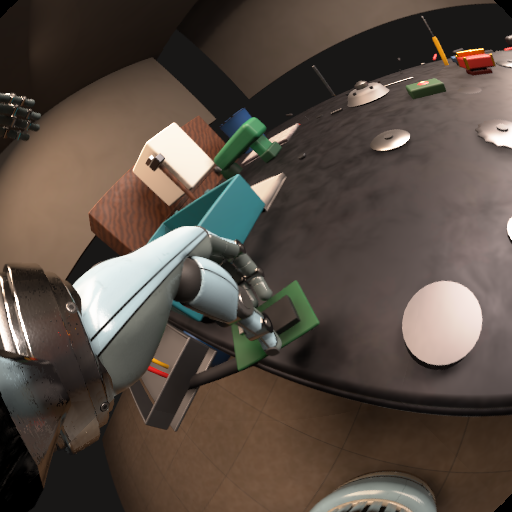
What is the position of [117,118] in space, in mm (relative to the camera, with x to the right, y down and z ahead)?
(-1422, -1412, 1506)

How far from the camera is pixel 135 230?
3.414ft

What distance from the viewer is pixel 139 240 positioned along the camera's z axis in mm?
1055

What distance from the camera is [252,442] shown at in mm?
828

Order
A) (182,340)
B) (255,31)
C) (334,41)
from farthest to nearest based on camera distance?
1. (255,31)
2. (334,41)
3. (182,340)

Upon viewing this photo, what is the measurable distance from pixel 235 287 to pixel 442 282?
0.180 m

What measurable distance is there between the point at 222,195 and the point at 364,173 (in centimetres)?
28.2

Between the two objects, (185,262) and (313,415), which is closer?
(185,262)

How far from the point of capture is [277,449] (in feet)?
2.401

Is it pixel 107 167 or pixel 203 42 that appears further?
pixel 203 42

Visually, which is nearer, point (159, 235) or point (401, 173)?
point (401, 173)

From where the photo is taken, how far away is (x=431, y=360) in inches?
4.24

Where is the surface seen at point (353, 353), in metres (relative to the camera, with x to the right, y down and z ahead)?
(0.097, 0.097, 0.179)

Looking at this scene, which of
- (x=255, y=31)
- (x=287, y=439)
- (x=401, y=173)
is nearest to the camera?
(x=401, y=173)

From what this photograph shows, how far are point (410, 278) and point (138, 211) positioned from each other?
124.0cm

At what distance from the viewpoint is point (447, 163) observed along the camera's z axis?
0.214 metres

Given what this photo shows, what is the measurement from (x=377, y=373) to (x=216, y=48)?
432.5 cm

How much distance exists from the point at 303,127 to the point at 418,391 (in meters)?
1.070

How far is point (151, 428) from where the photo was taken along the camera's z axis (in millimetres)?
1300

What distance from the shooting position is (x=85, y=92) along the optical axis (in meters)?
1.198

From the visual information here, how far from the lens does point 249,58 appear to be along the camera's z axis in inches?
93.31

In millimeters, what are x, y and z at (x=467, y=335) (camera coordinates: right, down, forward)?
(164, 62, 95)

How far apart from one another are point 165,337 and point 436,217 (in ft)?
1.985
